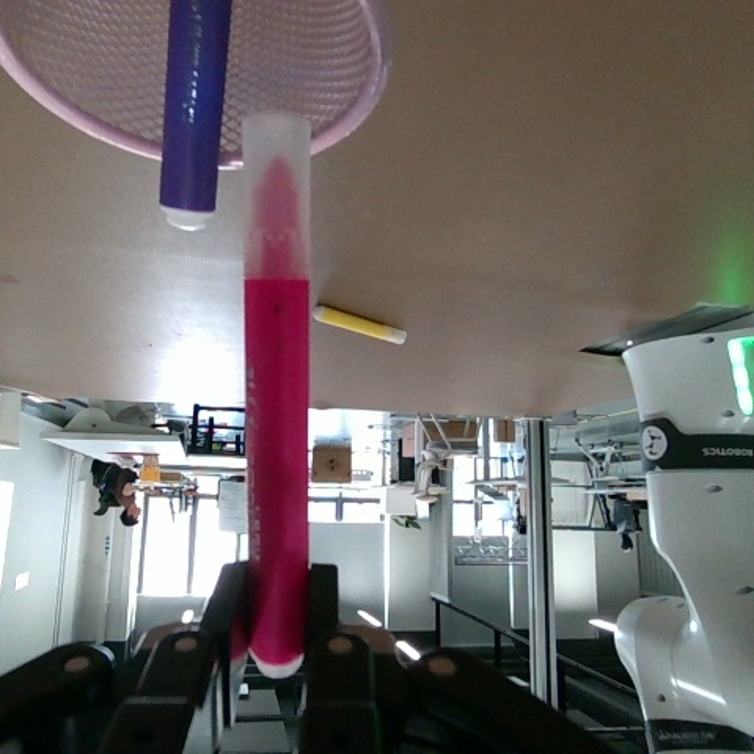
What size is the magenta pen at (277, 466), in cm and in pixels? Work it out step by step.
Real size ≈ 12.4 cm
Edge pixels: (277, 113), (277, 676)
Size in the image = 676 - 113 = 563 px
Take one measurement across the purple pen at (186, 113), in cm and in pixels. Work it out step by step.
Real size ≈ 1.5 cm
Edge pixels: (163, 112), (221, 116)
Size in the image = √((221 - 163)² + (116 - 112)²) = 58 px
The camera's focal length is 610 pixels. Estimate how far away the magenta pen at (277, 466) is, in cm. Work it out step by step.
Distance from the camera = focal length × real size / size in the image = 610 × 12.4 / 563 = 13.4 cm
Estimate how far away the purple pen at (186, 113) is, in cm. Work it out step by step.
Distance from the camera = focal length × real size / size in the image = 610 × 1.5 / 58 = 15.8 cm
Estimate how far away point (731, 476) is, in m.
0.588
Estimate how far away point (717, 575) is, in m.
0.577
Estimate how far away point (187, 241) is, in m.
0.454
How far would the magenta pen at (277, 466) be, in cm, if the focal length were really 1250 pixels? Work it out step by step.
Distance from the camera = focal length × real size / size in the image = 1250 × 12.4 / 563 = 27.5 cm
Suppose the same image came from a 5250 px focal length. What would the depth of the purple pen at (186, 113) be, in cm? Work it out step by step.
Distance from the camera = focal length × real size / size in the image = 5250 × 1.5 / 58 = 135.8 cm
